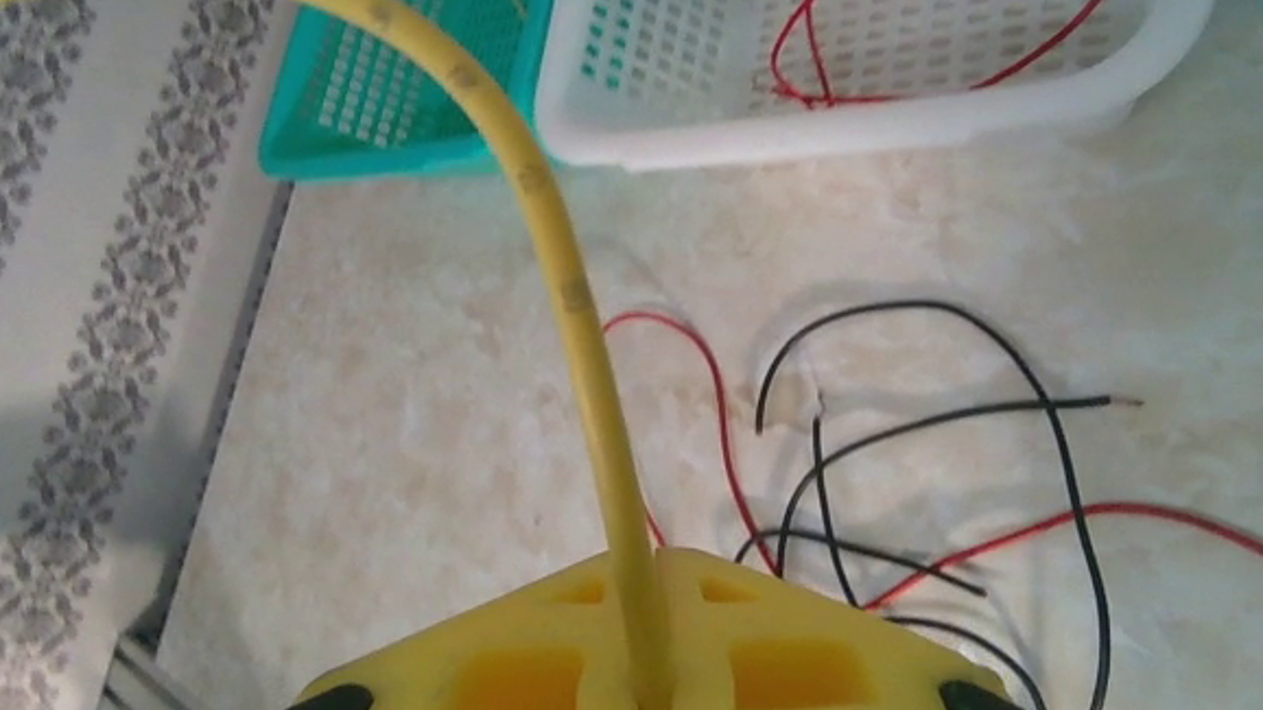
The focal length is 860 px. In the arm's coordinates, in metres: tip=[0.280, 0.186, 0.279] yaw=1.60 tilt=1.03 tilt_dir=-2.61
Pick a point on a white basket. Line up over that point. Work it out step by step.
White basket: at (654, 68)
Spot straight below the gripper: (1142, 615)
Gap right in the picture ≈ -0.154 m
Gap up in the picture ≈ 0.256 m
Picture right, in the arm's axes = (cos(yaw), sin(yaw)) = (cos(1.60), sin(1.60)) = (-0.029, 1.000)
Picture up, in the arm's axes = (-sin(yaw), cos(yaw)) = (-1.000, -0.029)
Move = gap right × picture right + gap up × picture up = -0.154 × (-0.029, 1.000) + 0.256 × (-1.000, -0.029) = (-0.252, -0.161) m
Target = tip + move = (0.280, 0.186) + (-0.252, -0.161) = (0.028, 0.025) m
Distance to move = √((-0.252)² + (-0.161)²) = 0.299 m
Already lined up (within 0.02 m)? 0.299 ≥ 0.02, so no
